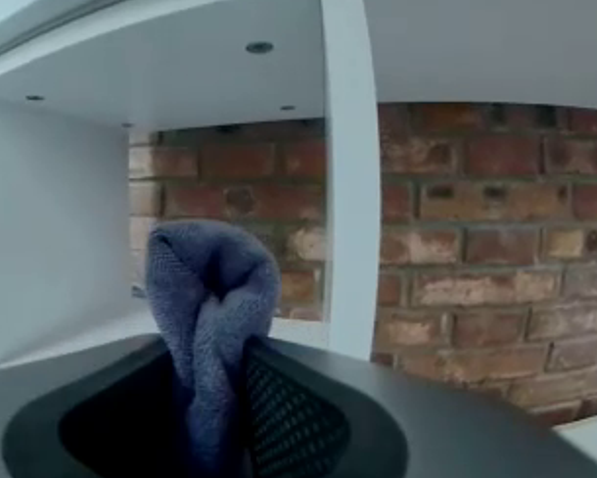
The point at column 163, row 95 or the folded blue cloth at column 214, row 322, which one's closer? Use a full sentence.
Comparing how far the folded blue cloth at column 214, row 322 and the point at column 163, row 95 are from the camera, the nearer is the folded blue cloth at column 214, row 322.
The point at column 247, row 167 or the upright divider at column 351, row 169, which one's closer? Use a full sentence.
Comparing how far the upright divider at column 351, row 169 and the point at column 247, row 167 are from the camera, the nearer is the upright divider at column 351, row 169.
The point at column 87, row 339 or the point at column 210, row 130, which one's closer? Use a full sentence.
Comparing how far the point at column 210, row 130 and the point at column 87, row 339 are from the camera, the nearer is the point at column 87, row 339.
The point at column 47, row 337 or the point at column 321, row 381, which one's closer? Use a full sentence.
Comparing how far the point at column 321, row 381 and the point at column 47, row 337 are from the camera, the nearer is the point at column 321, row 381.
Tell me the distance from the viewpoint to the point at column 353, row 355. Give it in cm. Use a full sentence.
The point at column 353, row 355 sits 11.1 centimetres from the camera.
In the actual world, the point at column 87, row 339 is how far from the upright divider at column 351, row 169 in cm? Use a full sentence.
A string stretched from the point at column 87, row 339 to the upright divider at column 351, row 169 would measure 29.1 centimetres.
